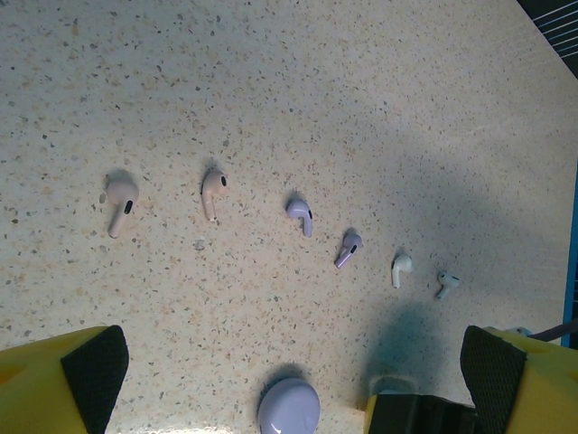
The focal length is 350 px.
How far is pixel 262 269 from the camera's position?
25.6 centimetres

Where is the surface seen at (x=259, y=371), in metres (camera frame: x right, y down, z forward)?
(-0.021, 0.112, 0.255)

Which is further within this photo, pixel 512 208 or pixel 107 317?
pixel 512 208

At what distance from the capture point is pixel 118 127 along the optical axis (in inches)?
7.97

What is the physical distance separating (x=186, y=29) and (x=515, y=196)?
47.0cm

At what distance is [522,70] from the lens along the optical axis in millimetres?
496

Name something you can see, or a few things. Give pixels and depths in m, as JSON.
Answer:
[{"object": "closed purple case", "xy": [289, 410], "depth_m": 0.247}]

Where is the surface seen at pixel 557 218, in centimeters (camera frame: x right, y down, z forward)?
(43.9, 0.3, 56.8)

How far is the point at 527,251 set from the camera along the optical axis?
50.6cm

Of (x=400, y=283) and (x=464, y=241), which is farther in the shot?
(x=464, y=241)

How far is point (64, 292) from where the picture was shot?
0.187 metres

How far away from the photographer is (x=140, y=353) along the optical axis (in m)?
0.209

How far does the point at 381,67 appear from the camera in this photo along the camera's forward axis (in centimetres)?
32.9

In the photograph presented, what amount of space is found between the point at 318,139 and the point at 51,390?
24.8 centimetres

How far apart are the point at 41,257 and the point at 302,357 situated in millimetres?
192

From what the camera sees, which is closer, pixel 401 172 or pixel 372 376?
pixel 372 376

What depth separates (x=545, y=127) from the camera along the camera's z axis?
542mm

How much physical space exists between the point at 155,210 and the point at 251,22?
151mm
